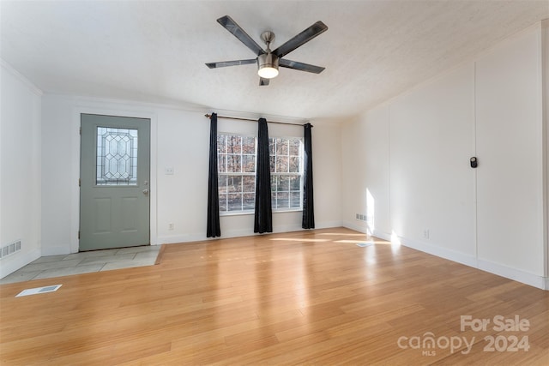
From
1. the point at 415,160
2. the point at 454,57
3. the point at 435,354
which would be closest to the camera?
the point at 435,354

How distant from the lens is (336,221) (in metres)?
5.21

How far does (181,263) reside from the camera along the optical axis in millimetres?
2973

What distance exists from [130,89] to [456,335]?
4612 millimetres

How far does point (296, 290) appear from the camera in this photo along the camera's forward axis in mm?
2203

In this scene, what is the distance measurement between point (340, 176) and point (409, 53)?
3.09m

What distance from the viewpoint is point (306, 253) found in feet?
10.9

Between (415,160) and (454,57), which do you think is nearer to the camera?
(454,57)

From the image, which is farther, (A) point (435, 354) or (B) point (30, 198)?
(B) point (30, 198)

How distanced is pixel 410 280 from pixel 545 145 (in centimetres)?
190

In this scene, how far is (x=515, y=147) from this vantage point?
7.66 feet

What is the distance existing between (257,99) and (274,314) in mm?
3192

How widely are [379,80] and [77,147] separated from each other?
4802 mm

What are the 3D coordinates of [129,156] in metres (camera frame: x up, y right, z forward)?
(0.46, -2.53, 3.72)

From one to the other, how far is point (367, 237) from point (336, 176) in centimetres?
161

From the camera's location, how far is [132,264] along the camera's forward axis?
2.93 meters

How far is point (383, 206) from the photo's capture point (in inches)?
161

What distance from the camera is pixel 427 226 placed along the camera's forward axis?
3.30m

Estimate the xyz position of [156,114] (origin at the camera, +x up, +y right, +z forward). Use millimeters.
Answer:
(1237, -2126, 3859)

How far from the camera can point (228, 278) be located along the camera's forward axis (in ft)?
8.22

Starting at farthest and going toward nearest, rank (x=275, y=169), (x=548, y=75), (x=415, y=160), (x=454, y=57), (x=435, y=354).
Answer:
(x=275, y=169) → (x=415, y=160) → (x=454, y=57) → (x=548, y=75) → (x=435, y=354)

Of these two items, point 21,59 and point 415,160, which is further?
point 415,160

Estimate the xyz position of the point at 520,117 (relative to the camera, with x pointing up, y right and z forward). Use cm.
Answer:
(71, 263, 229)
